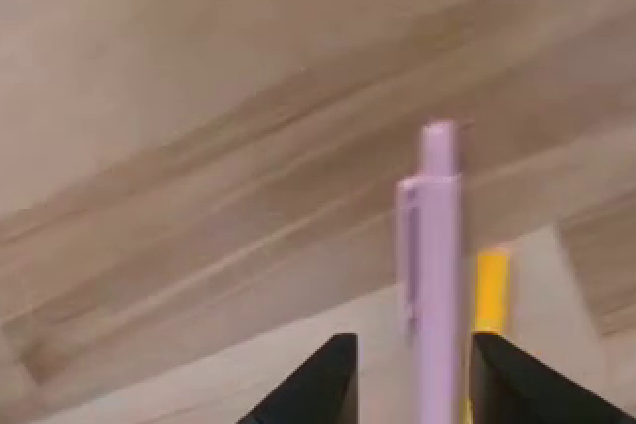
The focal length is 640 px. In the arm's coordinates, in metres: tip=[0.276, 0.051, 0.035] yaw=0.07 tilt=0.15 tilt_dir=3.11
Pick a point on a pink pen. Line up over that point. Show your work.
Pink pen: pixel (428, 367)
Going straight down, the gripper lands at: (432, 267)
Gap right in the image ≈ 0.000 m
Gap up in the image ≈ -0.026 m
Image right, in the arm's axes = (cos(yaw), sin(yaw)) = (cos(0.07), sin(0.07)) = (0.998, 0.070)
Image up, in the arm's axes = (-sin(yaw), cos(yaw)) = (-0.070, 0.998)
Move = gap right × image right + gap up × image up = 0.000 × (0.998, 0.070) + (-0.026) × (-0.070, 0.998) = (0.002, -0.026) m
New position = tip + move = (0.276, 0.051) + (0.002, -0.026) = (0.278, 0.025) m
Length of the move = √(0.002² + (-0.026)²) = 0.026 m
Lined up already (within 0.02 m)? 0.026 ≥ 0.02, so no
